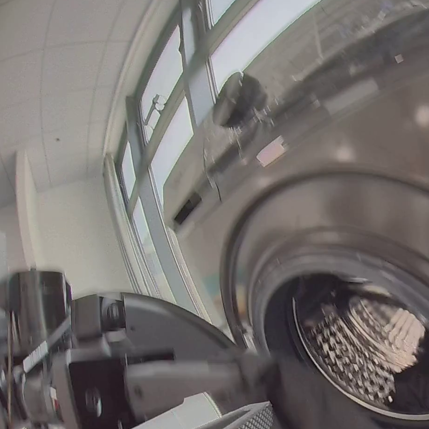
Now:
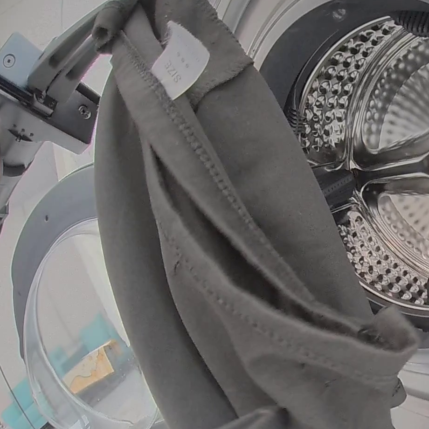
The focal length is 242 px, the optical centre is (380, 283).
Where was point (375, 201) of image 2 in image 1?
[347, 304]
